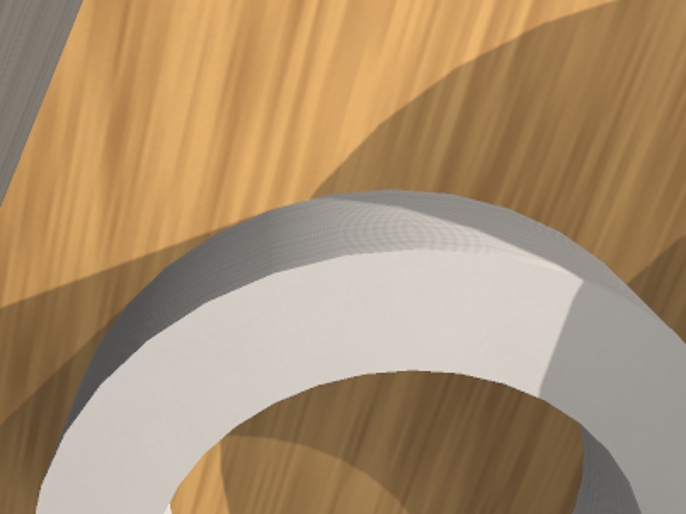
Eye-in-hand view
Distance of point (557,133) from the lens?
The depth is 4.9 inches.
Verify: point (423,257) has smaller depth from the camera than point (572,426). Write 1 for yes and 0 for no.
1
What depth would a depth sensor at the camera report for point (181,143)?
The depth is 4.7 inches.
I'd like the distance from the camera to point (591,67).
That's 4.8 inches.
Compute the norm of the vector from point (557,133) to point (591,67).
That's roughly 0.4 inches.
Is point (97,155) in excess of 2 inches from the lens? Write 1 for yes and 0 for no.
1
